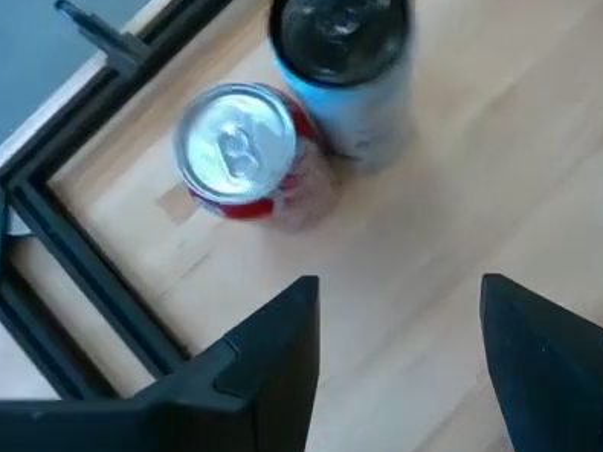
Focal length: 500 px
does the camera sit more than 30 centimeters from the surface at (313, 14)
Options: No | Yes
No
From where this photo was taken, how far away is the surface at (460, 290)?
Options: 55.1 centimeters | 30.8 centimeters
30.8 centimeters
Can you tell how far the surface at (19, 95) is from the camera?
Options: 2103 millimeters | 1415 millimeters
1415 millimeters
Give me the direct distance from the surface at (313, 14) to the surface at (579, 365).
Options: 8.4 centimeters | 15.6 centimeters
15.6 centimeters
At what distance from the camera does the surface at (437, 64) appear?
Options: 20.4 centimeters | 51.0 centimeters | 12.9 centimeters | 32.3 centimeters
32.3 centimeters
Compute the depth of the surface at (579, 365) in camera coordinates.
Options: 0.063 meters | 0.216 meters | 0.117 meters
0.063 meters
